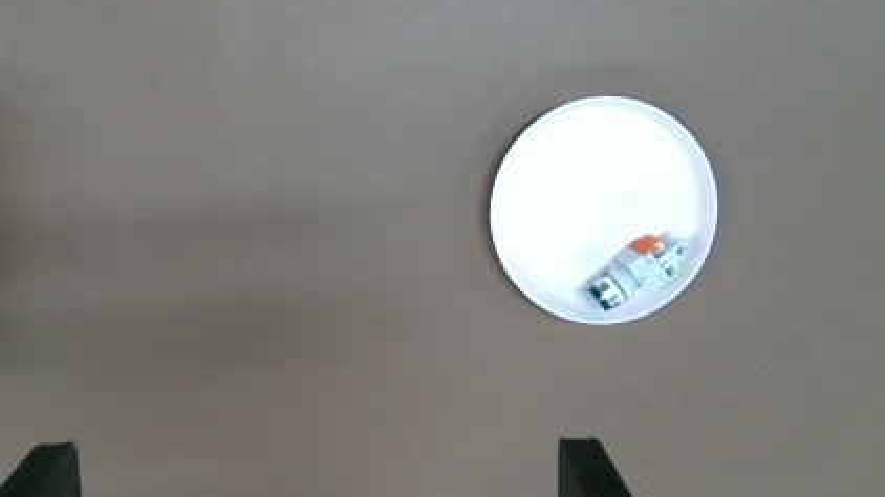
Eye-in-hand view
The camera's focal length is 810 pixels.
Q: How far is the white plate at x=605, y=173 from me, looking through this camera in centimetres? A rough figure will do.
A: Approximately 66cm.
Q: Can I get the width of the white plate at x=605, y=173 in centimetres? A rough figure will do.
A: Approximately 18cm.
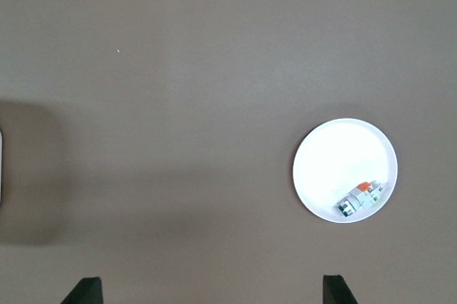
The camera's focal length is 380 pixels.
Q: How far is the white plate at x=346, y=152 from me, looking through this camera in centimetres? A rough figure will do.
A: Approximately 66cm.
